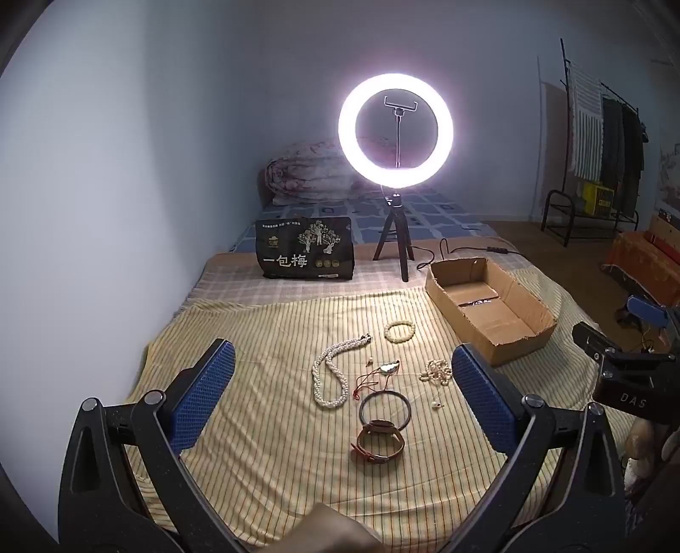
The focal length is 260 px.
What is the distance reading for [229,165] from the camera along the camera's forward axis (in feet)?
2.920

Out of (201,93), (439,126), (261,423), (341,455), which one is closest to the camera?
(341,455)

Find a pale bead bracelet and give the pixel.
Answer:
(400, 330)

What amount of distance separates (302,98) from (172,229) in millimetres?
1289

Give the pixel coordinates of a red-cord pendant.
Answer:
(385, 370)

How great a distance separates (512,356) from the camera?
343mm

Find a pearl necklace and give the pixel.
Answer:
(330, 374)

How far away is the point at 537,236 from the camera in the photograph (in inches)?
65.28

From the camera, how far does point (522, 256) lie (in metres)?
0.672

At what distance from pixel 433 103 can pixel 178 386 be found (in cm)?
61.9

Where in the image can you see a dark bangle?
[385,409]

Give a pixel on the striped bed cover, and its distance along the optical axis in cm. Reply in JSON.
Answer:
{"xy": [255, 447], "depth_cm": 27.4}

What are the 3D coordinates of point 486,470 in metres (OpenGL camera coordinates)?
(0.180, -0.248, -0.213)

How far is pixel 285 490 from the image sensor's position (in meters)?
0.222

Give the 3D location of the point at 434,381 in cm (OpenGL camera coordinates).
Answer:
(14.2, -17.0, -35.6)

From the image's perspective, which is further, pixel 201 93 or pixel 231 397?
pixel 201 93

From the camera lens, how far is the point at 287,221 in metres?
0.608

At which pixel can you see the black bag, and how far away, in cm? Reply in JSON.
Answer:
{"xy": [305, 249], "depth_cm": 61.5}

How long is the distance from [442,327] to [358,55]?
1683mm

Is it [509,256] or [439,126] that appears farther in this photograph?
[509,256]

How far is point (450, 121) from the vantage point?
1.604ft

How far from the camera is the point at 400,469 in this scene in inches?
9.53

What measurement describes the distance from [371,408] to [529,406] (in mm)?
310
